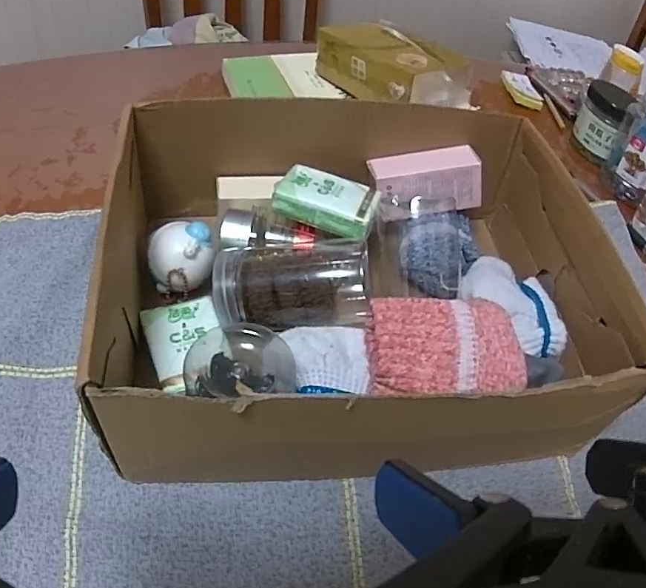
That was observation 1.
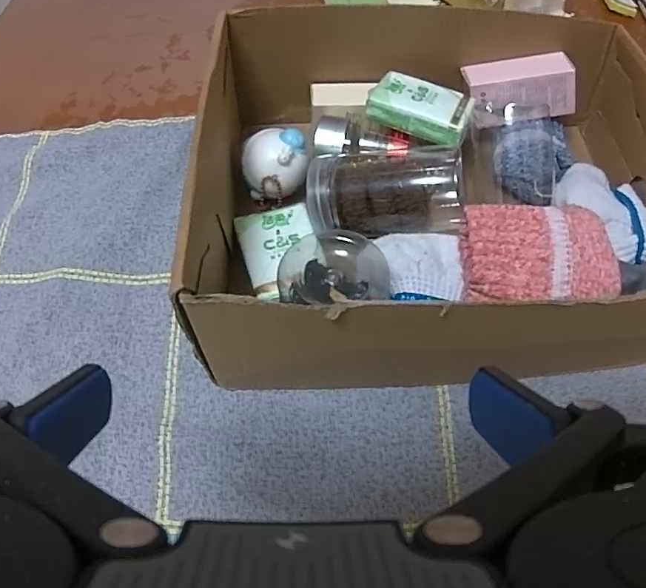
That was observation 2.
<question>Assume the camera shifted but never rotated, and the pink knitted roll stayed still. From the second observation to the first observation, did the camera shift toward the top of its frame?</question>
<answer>yes</answer>
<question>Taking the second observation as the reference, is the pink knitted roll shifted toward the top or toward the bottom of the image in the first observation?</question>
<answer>toward the bottom</answer>
